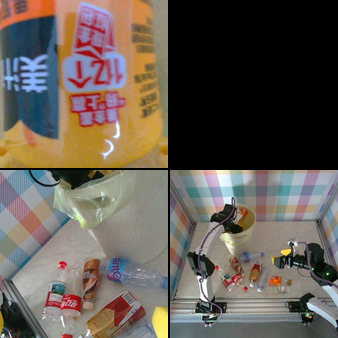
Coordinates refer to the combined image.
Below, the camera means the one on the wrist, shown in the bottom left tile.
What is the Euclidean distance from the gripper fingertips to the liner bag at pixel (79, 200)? The liner bag at pixel (79, 200) is 26.7 centimetres away.
